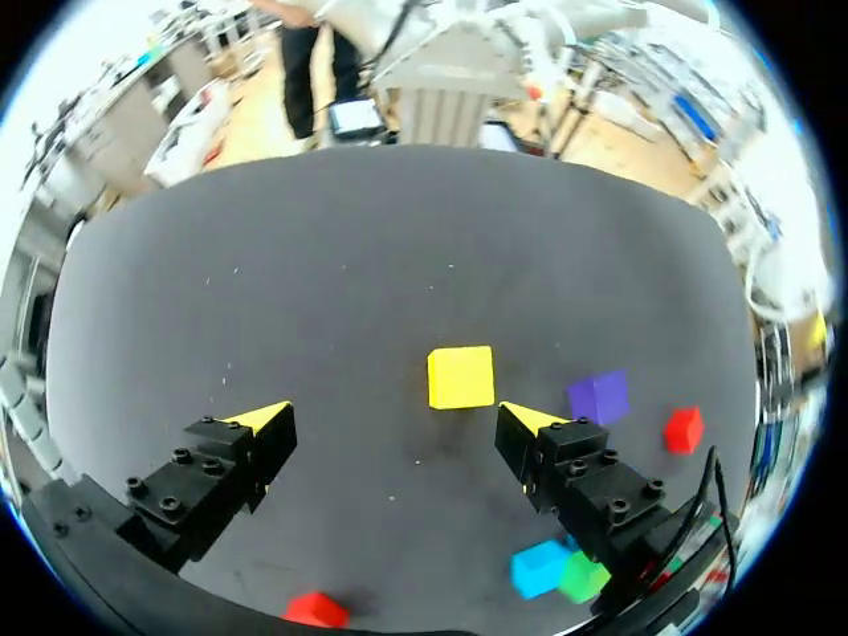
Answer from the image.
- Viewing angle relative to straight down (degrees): 17
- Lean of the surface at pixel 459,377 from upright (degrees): 89
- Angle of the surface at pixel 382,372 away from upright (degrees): 90
